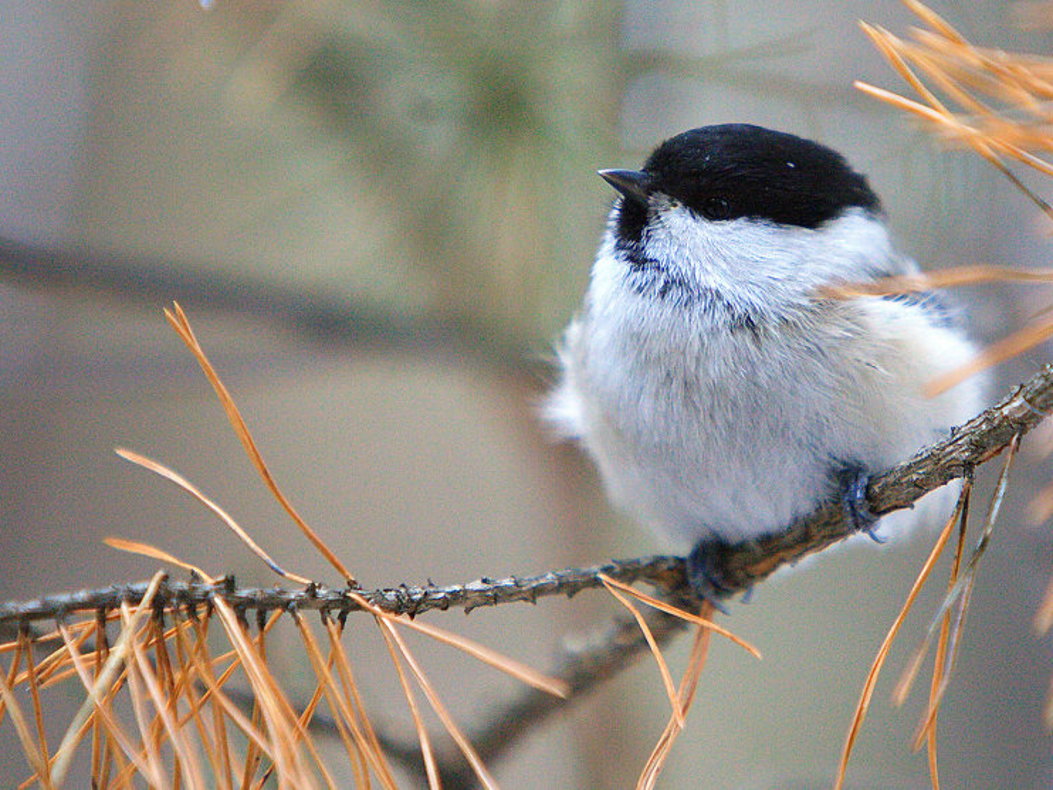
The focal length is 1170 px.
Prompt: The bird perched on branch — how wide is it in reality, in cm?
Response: 5.4 cm

